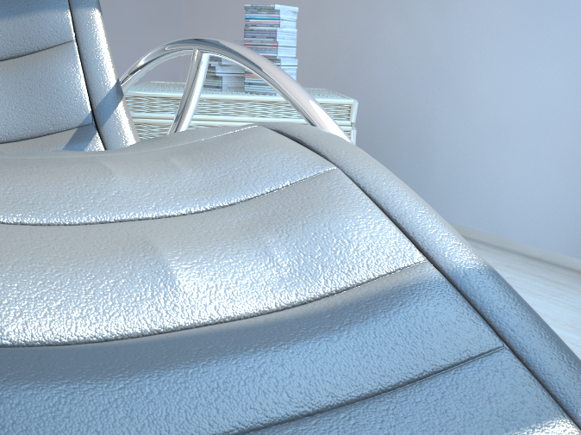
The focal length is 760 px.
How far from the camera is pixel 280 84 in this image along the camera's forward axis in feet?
3.83

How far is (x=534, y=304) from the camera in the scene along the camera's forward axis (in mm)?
2110

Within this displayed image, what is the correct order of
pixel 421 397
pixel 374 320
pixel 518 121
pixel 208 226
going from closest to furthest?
pixel 421 397, pixel 374 320, pixel 208 226, pixel 518 121

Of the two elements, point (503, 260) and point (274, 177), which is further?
point (503, 260)

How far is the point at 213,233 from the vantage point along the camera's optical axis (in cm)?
76

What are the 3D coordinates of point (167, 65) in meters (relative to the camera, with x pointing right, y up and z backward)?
(-0.75, 0.93, -4.63)

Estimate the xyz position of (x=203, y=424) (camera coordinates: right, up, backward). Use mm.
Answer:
(-62, -145, -545)

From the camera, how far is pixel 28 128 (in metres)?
1.51

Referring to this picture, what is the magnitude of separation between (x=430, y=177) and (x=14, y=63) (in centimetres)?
181

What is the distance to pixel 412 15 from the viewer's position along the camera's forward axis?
2.98 meters

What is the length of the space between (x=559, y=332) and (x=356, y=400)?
144cm

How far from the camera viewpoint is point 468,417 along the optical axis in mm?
614

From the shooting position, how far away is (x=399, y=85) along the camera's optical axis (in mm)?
3077

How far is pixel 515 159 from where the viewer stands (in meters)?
2.63

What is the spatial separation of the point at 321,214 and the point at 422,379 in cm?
22

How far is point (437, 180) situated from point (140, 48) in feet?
7.57

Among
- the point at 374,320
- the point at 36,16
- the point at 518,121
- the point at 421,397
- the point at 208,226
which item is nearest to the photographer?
the point at 421,397

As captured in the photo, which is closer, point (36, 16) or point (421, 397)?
point (421, 397)

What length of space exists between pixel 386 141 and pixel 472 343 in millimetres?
2532

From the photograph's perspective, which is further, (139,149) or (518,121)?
(518,121)

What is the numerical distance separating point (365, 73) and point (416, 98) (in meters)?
0.34

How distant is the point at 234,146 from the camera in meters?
0.93

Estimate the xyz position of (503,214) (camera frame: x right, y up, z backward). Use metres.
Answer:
(0.75, 0.01, -2.69)
